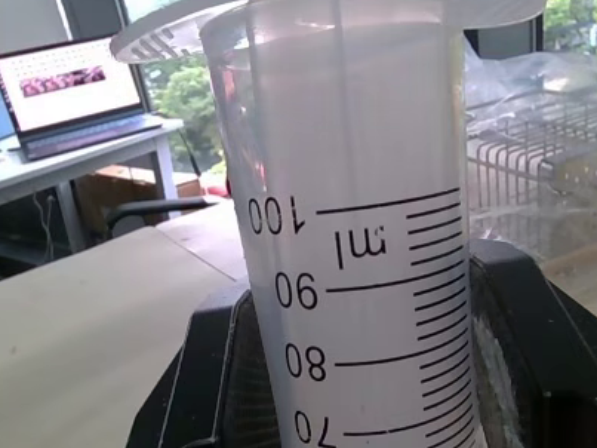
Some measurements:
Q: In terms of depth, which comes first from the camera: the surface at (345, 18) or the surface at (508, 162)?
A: The surface at (345, 18)
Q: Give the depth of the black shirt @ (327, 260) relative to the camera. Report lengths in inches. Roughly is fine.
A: Not in the image
